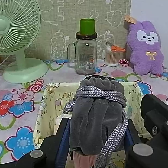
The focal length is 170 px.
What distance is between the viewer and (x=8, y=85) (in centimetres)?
52.7

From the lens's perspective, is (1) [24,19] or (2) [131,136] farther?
(1) [24,19]

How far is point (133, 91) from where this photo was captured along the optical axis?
353 millimetres

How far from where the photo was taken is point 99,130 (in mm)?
104

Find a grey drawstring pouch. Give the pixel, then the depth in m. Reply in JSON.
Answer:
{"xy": [98, 120], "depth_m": 0.108}

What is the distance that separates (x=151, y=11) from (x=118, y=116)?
2.143ft

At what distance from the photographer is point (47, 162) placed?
0.07 m

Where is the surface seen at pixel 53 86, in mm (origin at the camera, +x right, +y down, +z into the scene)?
(-65, 5, 347)

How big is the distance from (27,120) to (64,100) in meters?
0.11

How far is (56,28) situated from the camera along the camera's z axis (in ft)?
2.10

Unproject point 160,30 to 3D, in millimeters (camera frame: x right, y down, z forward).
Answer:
(335, -237, 656)

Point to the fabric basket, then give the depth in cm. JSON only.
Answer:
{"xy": [47, 103], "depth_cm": 31.1}

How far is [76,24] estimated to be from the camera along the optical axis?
635mm

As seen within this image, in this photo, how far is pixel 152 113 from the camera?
3.61 inches

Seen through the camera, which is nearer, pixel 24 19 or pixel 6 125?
pixel 6 125

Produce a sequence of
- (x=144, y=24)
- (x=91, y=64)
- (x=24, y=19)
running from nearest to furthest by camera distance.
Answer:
(x=24, y=19), (x=91, y=64), (x=144, y=24)

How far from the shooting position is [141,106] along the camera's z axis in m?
0.11

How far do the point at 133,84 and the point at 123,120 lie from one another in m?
0.26

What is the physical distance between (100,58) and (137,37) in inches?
7.21
